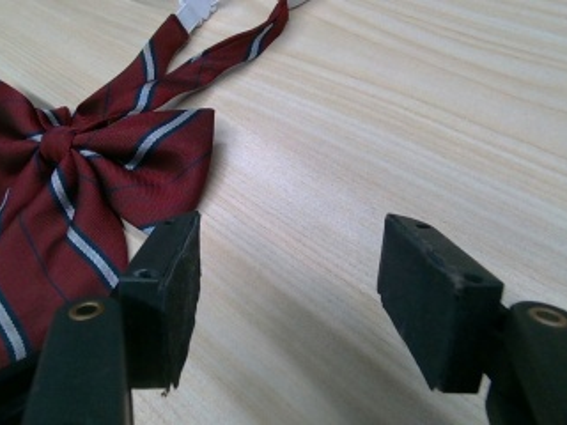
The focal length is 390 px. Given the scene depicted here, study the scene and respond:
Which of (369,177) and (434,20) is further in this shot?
(434,20)

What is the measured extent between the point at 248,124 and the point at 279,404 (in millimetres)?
108

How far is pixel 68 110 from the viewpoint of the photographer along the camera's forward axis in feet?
0.570

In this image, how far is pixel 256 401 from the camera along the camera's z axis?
117 millimetres

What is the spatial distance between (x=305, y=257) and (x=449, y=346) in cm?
6.7

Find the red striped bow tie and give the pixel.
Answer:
(45, 186)

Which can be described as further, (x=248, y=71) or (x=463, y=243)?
(x=248, y=71)

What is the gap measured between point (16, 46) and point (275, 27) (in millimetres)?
152

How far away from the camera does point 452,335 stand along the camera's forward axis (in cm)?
7.3

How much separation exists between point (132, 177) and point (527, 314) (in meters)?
0.136

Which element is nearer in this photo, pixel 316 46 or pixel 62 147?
pixel 62 147

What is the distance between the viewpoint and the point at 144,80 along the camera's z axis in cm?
17.3

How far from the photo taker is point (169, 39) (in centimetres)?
18.3

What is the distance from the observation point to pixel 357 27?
18.4cm

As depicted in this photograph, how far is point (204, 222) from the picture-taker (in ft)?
0.480

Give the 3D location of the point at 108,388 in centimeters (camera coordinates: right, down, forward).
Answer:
(-2.3, 2.3, 4.8)

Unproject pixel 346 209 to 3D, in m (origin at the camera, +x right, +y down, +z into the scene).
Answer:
(0.023, -0.001, 0.142)

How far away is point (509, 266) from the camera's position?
5.03 inches
